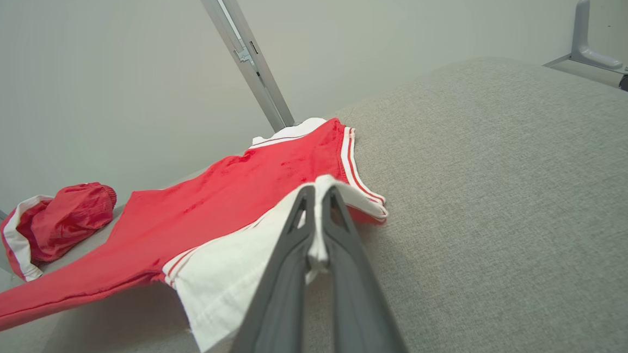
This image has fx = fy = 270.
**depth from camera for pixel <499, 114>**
~12.2 in

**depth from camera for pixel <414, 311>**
~7.5 in

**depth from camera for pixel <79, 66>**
~23.3 in

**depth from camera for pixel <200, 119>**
~29.0 in

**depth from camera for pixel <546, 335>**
~6.1 in

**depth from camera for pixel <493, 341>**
~6.4 in

